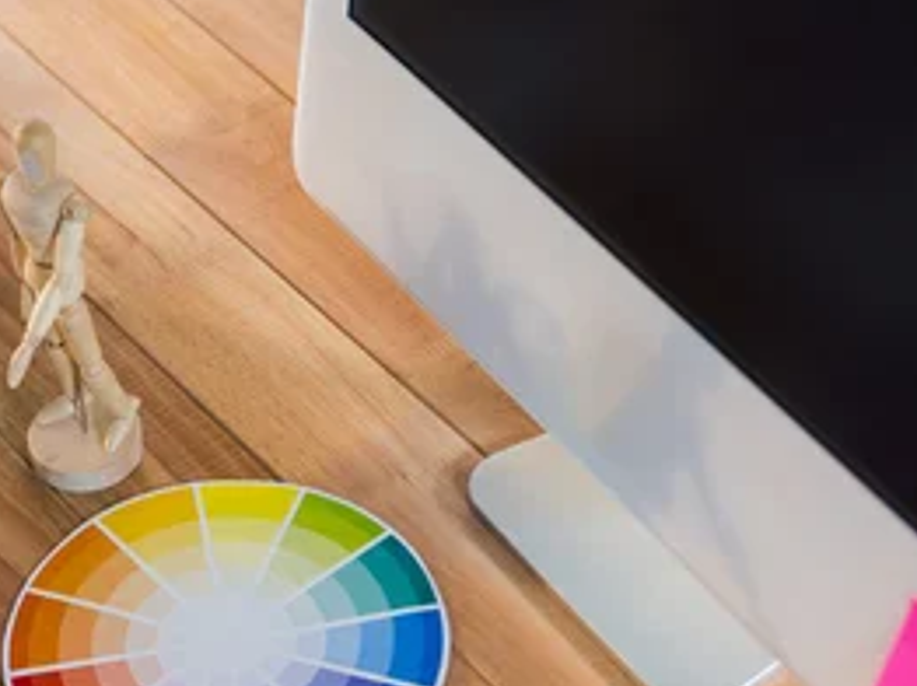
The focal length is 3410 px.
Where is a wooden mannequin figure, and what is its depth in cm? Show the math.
Location: (64, 327)
Opposite edges: (26, 124), (96, 491)
Size in the image = sqrt((96 - 26)^2 + (491 - 124)^2) = 374 px
True size ≈ 17.6 cm
Distance = focal length * true size / size in the image = 3410 * 17.6 / 374 = 160.5 cm
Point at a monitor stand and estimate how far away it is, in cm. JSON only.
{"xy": [621, 579], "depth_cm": 157.6}
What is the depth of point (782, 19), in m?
1.318
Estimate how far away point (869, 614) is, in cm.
138.3
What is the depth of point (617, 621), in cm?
156.2
